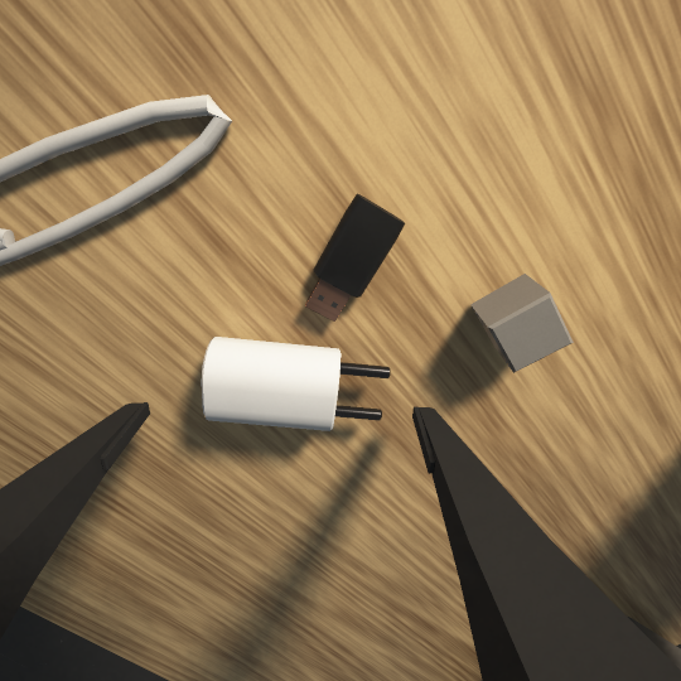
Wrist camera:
(1) How far is pixel (370,112) away from the plug at (279,384)? Reply in plain English.
Solution: Pixel (370,112) and the plug at (279,384) sit about 0.088 meters from each other.
(2) Checking: how far is the plug at (279,384) from my camera right now? Reply in plain English.
Solution: The plug at (279,384) is at a depth of 0.134 meters.
(3) Going by depth from the camera, is pixel (175,559) the nearer one relative to the block at (522,322)? Answer yes or no.
Solution: No
(4) Does pixel (38,240) lie farther from the camera than pixel (157,34)? Answer yes or no.
Solution: Yes
(5) Now find how far pixel (643,93) is from the block at (522,322). Reply in plain English.
Solution: The estimated distance from pixel (643,93) to the block at (522,322) is 0.073 meters.
(6) Can you tell if pixel (102,413) is closer to the camera than pixel (370,112)? Answer yes or no.
Solution: No
(7) Check whether the distance from the camera to pixel (344,175) is below 0.09 meters. Answer yes or no.
Solution: No
(8) Pixel (643,93) is how far from the camera? Reply in plain English.
Solution: The depth at pixel (643,93) is 0.115 meters.
